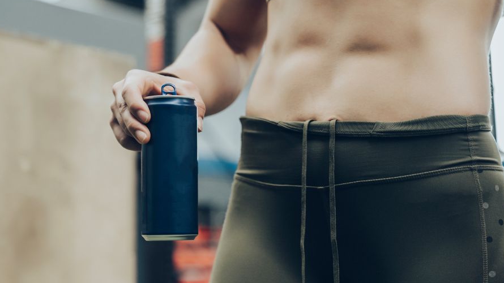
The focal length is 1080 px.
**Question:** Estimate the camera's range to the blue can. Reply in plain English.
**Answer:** It's roughly 40.7 inches from the lens.

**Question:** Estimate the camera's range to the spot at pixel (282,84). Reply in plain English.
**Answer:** It's roughly 44.1 inches from the lens.

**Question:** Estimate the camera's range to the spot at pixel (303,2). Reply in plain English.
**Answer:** It's roughly 44.2 inches from the lens.

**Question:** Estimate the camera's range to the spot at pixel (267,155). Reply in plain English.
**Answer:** It's roughly 43.6 inches from the lens.

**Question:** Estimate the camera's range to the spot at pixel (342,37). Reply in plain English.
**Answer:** It's roughly 42.9 inches from the lens.

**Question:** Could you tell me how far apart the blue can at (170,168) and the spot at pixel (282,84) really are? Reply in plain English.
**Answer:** It comes to 6.4 inches.

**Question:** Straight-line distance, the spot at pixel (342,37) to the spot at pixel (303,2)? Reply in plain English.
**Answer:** 2.5 inches or so.

